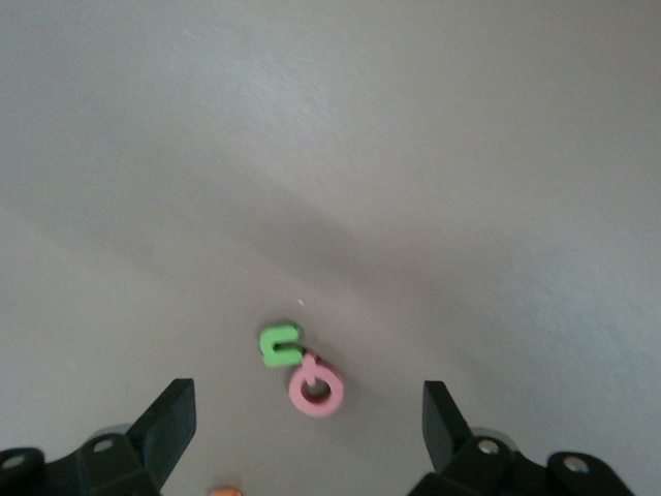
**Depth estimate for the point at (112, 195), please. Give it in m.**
About 0.243m.

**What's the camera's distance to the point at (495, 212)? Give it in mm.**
Approximately 219mm.

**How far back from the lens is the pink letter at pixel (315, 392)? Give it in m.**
Estimated at 0.248m.

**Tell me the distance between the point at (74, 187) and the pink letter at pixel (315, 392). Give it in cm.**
Best guess: 19.5cm.

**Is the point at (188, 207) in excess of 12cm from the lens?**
yes

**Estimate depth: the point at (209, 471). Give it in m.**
0.267m, roughly.

